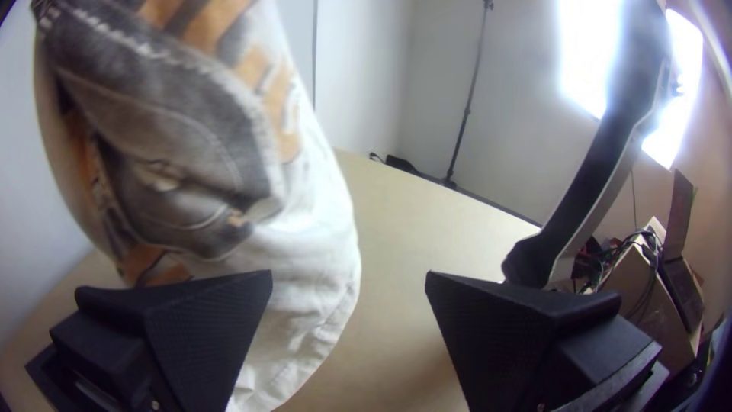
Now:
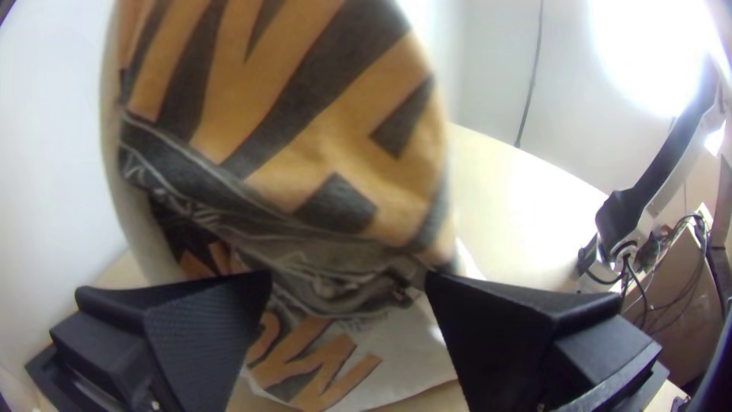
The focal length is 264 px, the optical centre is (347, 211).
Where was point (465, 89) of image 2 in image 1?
[402, 117]
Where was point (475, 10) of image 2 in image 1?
[417, 37]
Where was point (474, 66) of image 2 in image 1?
[412, 94]
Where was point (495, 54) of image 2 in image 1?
[434, 81]
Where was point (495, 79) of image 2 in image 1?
[432, 106]
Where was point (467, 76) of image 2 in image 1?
[405, 104]
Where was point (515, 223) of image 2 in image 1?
[416, 266]
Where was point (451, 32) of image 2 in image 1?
[389, 60]
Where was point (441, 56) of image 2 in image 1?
[377, 85]
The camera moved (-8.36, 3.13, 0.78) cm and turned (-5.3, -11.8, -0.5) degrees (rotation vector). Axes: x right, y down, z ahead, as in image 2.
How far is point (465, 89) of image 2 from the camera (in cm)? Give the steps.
Match in image 1: (402, 117)
Lens distortion: too large to triangulate
Estimated depth ≈ 163.8 cm
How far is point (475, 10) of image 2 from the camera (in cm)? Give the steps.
Match in image 1: (417, 37)
Lens distortion: too large to triangulate
Estimated depth ≈ 118.0 cm
